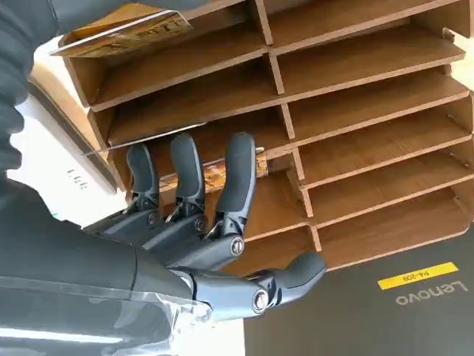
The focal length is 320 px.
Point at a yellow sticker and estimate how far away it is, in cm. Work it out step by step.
Position in the image: (439, 270)
Edges: (379, 285), (454, 266)
Size in pixels = sqrt((454 - 379)^2 + (285 - 266)^2) = 77 px
Actual size: about 7.5 cm
Distance from the camera = focal length * actual size / size in pixels = 320 * 7.5 / 77 = 31.2 cm
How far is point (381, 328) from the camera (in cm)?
28.2
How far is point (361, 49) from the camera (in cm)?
19.3
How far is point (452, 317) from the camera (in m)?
0.270
